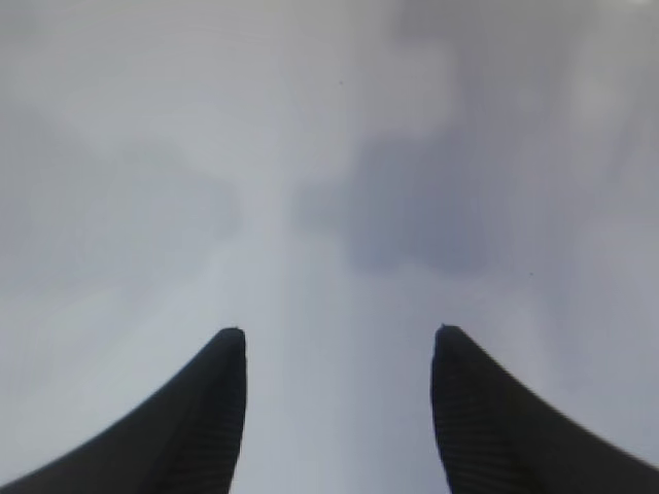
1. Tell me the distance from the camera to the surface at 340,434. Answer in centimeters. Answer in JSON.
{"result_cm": 23.1}
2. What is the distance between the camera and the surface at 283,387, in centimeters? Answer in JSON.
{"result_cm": 23.0}
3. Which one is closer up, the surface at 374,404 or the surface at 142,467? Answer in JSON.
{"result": "surface at 142,467"}
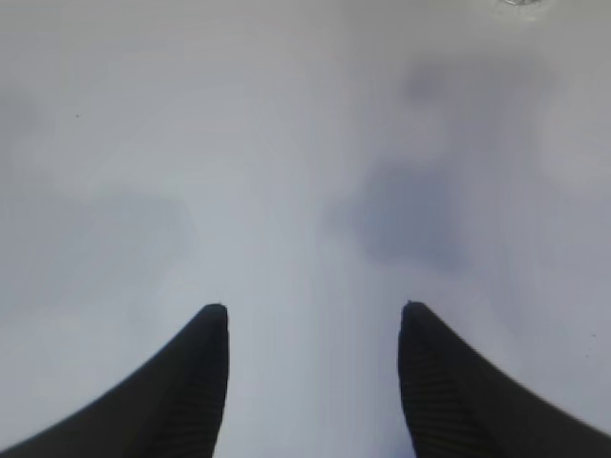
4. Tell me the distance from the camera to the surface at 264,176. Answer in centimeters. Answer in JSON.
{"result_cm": 30.5}
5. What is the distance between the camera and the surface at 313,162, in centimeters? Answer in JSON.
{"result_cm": 30.8}
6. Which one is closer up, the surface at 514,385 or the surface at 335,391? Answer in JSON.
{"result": "surface at 514,385"}
